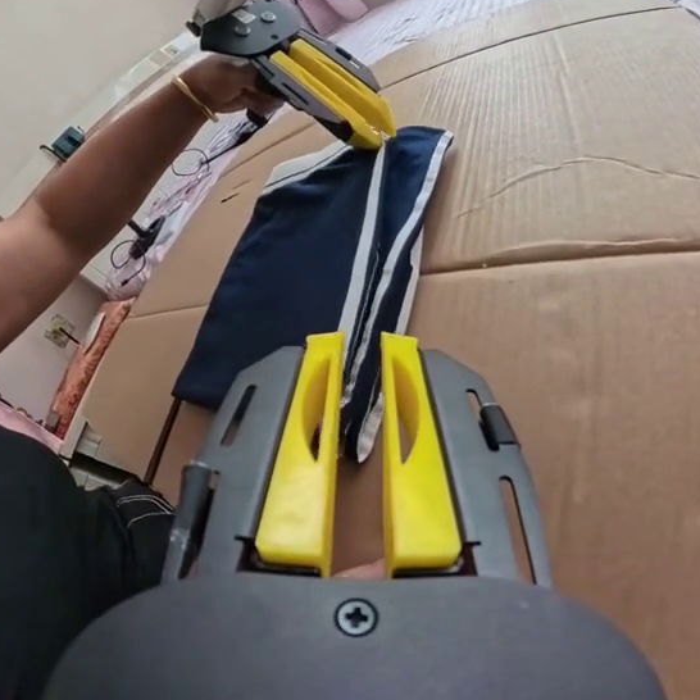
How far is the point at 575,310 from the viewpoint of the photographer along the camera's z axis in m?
0.256

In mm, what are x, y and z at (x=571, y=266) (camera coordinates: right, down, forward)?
(194, -73, 275)

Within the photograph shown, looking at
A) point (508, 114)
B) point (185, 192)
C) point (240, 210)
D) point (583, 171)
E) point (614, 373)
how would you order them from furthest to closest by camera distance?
point (185, 192) → point (240, 210) → point (508, 114) → point (583, 171) → point (614, 373)

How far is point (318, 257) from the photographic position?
17.92 inches

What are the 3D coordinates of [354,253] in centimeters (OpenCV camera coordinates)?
(0.5, -11.2, 40.5)

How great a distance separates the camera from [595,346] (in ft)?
0.770

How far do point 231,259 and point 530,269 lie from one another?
0.512m

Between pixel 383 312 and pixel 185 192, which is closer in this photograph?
pixel 383 312

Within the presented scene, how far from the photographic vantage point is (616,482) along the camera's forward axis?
0.615ft

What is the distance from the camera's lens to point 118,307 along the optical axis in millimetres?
1414

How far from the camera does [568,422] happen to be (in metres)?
0.224

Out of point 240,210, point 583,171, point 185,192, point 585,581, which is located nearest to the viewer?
point 585,581

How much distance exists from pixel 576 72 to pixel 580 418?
1.776 feet

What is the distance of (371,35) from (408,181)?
1.938m

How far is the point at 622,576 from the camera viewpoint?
0.157 meters

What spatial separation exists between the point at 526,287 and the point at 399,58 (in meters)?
1.009

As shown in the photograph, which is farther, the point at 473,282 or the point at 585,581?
the point at 473,282

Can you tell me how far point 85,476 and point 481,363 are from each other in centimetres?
166.8

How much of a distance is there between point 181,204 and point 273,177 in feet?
3.734

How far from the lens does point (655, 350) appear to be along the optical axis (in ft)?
0.668

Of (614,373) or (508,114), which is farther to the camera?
(508,114)

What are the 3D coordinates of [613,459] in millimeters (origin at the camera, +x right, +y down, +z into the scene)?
(174, 74, 195)

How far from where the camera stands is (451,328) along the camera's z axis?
32.0 centimetres
